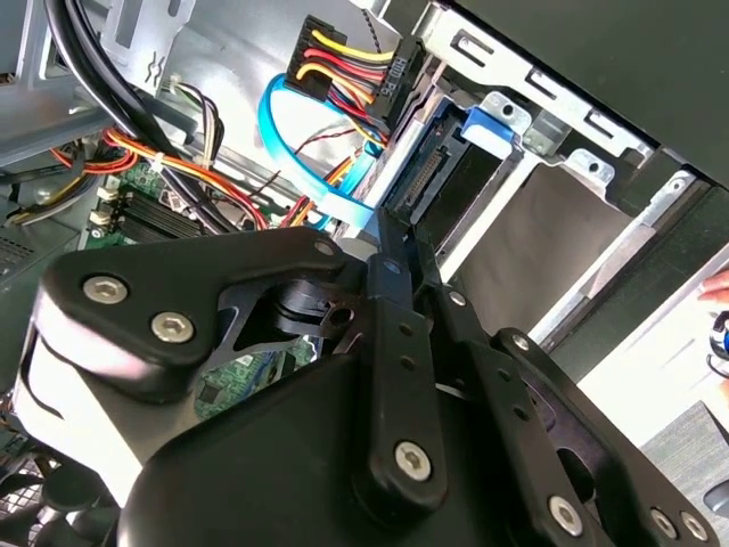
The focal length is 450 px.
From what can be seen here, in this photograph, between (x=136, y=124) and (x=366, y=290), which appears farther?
(x=136, y=124)

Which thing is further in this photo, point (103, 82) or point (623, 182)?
point (103, 82)

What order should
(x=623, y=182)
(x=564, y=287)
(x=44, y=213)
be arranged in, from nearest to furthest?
(x=623, y=182), (x=564, y=287), (x=44, y=213)

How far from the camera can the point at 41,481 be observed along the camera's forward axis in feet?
1.035

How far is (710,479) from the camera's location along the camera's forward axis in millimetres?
1711

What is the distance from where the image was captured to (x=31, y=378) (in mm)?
77

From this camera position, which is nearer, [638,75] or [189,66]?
[638,75]

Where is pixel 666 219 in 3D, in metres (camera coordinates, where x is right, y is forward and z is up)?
(0.099, 0.145, 0.017)

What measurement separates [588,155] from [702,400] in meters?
0.372

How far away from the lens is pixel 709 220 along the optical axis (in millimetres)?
141

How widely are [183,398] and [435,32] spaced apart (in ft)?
0.369

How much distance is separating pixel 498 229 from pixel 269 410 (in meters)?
0.258

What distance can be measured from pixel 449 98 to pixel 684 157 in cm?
7.3

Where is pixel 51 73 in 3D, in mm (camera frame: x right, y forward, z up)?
(-143, 204, 91)

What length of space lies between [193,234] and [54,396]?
0.260m

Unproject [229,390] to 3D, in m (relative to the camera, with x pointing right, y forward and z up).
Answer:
(-0.119, 0.400, -0.106)

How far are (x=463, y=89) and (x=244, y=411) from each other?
0.412 ft

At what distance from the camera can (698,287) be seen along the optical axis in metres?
0.350

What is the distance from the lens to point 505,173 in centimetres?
16.0

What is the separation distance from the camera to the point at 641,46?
0.390 ft

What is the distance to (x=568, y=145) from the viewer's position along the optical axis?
0.148 metres

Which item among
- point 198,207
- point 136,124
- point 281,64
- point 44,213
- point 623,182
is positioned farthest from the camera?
point 44,213

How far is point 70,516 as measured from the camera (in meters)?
0.305
